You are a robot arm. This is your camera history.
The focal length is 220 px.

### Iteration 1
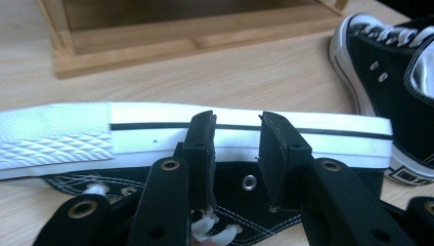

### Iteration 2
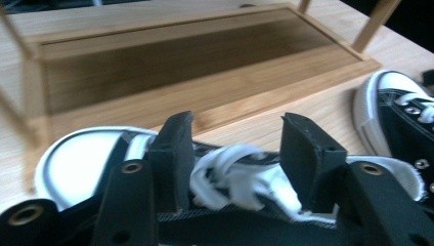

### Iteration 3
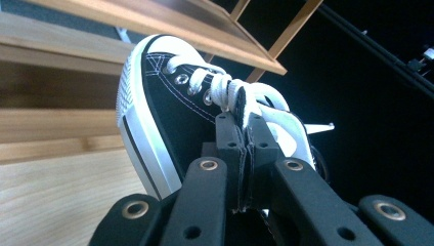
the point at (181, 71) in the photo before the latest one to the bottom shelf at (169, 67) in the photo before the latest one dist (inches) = 0.7
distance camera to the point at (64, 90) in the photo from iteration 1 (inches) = 8.4
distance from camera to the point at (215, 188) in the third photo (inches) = 2.4
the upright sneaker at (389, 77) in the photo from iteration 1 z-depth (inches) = 8.2
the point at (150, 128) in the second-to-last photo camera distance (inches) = 8.9
